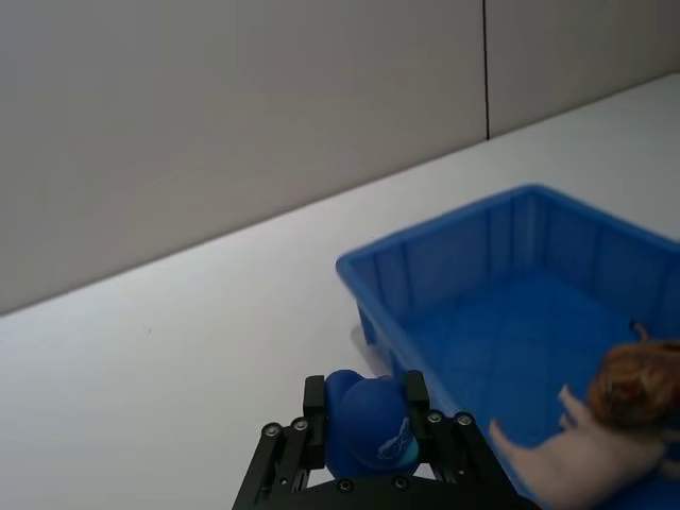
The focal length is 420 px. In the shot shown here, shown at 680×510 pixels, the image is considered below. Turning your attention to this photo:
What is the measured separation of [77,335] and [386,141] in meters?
0.406

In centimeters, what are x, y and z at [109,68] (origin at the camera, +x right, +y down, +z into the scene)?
(-22.1, -17.1, 39.5)

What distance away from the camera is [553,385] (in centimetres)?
24.5

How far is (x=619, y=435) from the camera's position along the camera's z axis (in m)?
0.186

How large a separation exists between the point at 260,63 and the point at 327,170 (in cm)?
14.7

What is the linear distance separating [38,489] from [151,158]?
12.06 inches

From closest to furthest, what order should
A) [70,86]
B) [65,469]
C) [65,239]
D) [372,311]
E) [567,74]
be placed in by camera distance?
[372,311] < [65,469] < [70,86] < [65,239] < [567,74]

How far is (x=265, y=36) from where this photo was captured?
0.439m

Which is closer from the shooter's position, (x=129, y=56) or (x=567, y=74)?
(x=129, y=56)

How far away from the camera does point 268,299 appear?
1.247 ft

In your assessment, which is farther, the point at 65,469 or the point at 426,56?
the point at 426,56

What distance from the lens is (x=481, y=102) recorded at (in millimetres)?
572

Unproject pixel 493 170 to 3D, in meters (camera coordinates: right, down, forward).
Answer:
(0.187, -0.096, 0.514)

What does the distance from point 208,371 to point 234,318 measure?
0.195 ft

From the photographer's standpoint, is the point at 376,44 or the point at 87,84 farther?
the point at 376,44

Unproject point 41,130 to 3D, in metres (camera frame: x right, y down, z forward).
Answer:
(-0.283, -0.112, 0.392)

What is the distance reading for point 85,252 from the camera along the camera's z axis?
45.2 cm

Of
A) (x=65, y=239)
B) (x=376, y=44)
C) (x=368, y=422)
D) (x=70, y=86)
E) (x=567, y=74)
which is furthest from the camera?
(x=567, y=74)

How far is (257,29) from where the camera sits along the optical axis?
0.434 m

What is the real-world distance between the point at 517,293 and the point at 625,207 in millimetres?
173

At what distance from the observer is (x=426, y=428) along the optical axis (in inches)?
5.85

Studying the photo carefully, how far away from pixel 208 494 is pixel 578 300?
0.892 ft

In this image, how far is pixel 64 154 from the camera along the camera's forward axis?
40.7 cm
